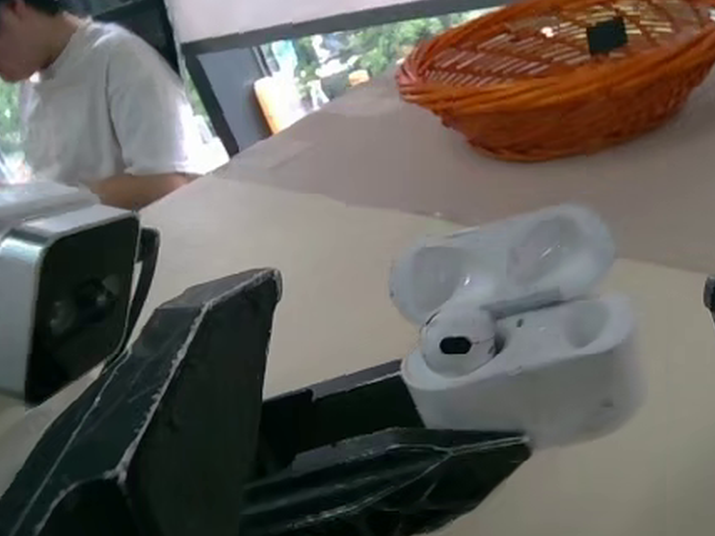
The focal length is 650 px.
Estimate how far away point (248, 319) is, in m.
0.088
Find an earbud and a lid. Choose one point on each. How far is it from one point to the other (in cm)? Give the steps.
Earbud: at (458, 338), depth ≈ 14.2 cm
Lid: at (522, 262), depth ≈ 15.0 cm
Offset in the image plane ≈ 2.2 cm
Depth offset = 15.0 - 14.2 = 0.8 cm
Straight-line distance = √(offset in the image plane² + depth offset²) = √(2.2² + 0.8²) = 2.3 cm
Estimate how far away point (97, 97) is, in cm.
121.9
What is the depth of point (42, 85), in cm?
125.9
